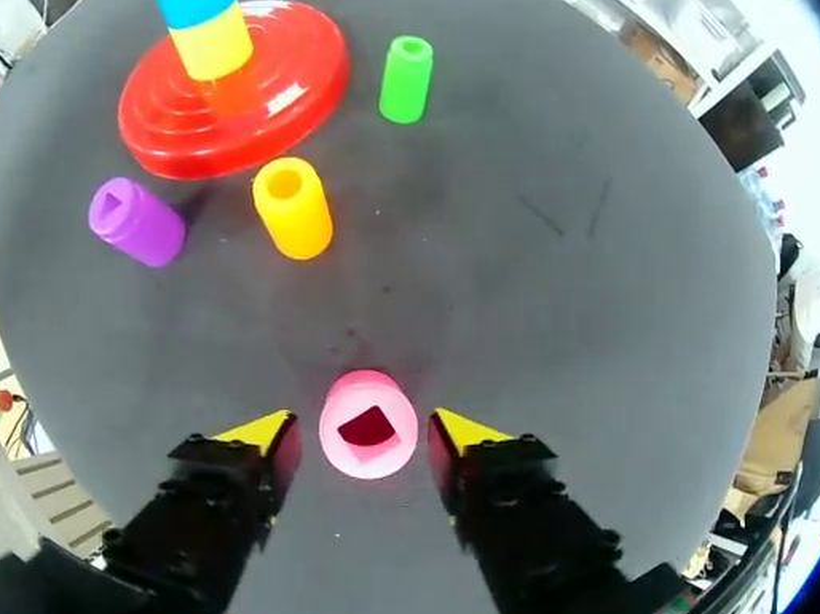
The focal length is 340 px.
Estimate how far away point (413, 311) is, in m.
0.171
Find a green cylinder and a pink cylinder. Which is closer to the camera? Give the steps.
Green cylinder: at (412, 56), depth: about 14.0 cm
Pink cylinder: at (369, 420), depth: about 10.7 cm
Comparison: 10.7 < 14.0
Closer: pink cylinder
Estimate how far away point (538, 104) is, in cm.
20.1
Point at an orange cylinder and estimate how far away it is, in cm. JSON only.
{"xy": [291, 201], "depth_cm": 12.1}
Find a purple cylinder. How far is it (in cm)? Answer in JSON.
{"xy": [128, 216], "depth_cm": 12.0}
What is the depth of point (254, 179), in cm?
17.8
